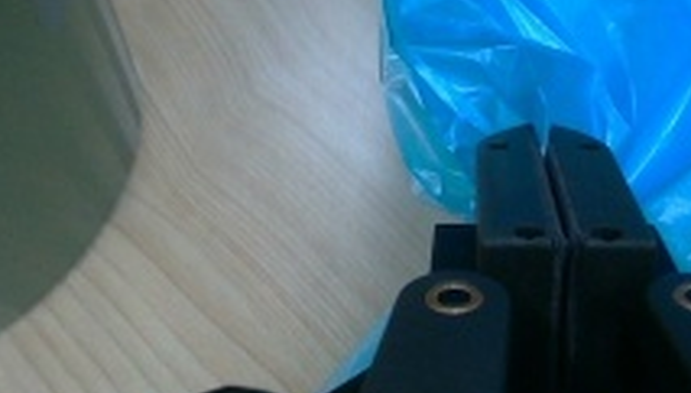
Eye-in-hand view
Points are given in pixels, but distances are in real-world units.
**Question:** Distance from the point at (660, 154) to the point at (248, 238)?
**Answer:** Best guess: 145mm.

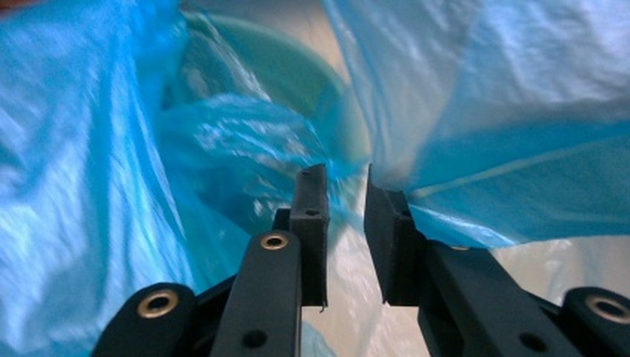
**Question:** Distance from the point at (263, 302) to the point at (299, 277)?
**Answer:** Best guess: 10mm.

